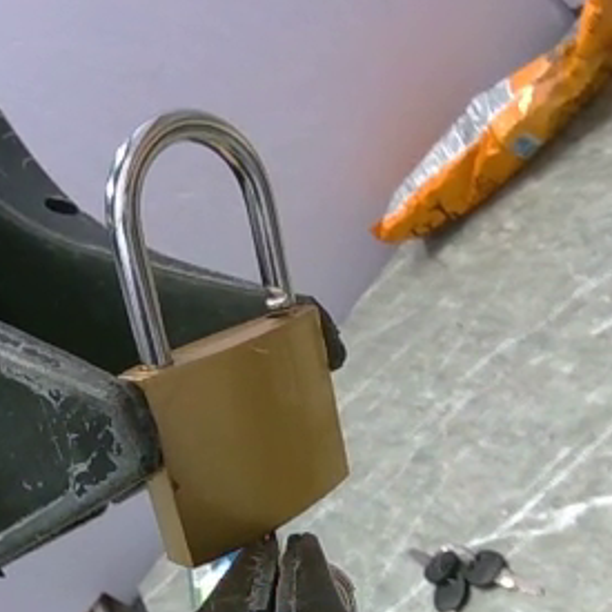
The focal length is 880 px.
(1) If this photo were flipped upside down, would the key located at x=450, y=595 appear above the padlock?
A: no
B: yes
Solution: B
(2) Compared with panning right, does panning the camera left carry more or less chance of the key located at x=450, y=595 blocking the middle of the view?
A: less
B: more
Solution: A
(3) After the wrist spins the camera 360 degrees about its viewing axis, where does the key located at x=450, y=595 appear, left or right?
A: left
B: right
Solution: B
(4) Which of the key located at x=450, y=595 or the padlock would a ball rolled straight from the camera at constant speed take longer to hit, if aimed at each in turn?
A: the padlock
B: the key
Solution: B
